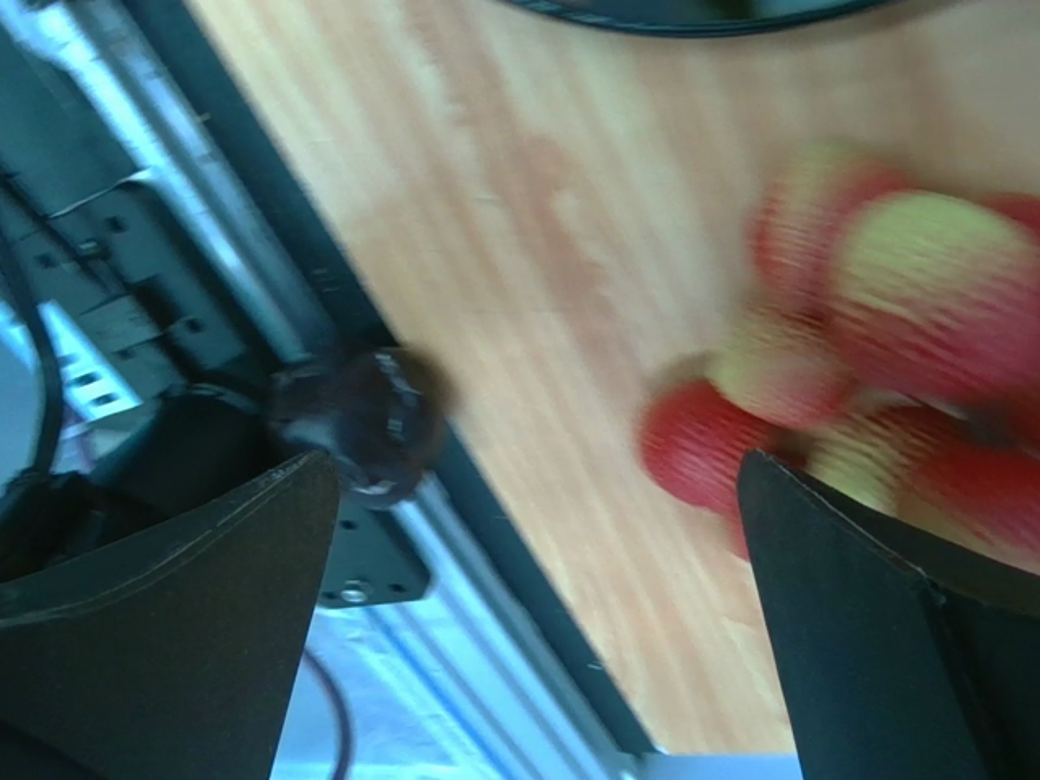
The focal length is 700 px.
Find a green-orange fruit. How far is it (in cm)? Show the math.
Location: (948, 307)
Edges: (920, 396), (975, 205)
Size in pixels = sqrt((975 - 920)**2 + (396 - 205)**2) = 199 px
Real size ~ 3.7 cm
Depth = focal length * real size / size in pixels = 700 * 3.7 / 199 = 13.0 cm
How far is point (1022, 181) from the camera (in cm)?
16.7
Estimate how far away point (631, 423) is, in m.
0.239
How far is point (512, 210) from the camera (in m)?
0.204
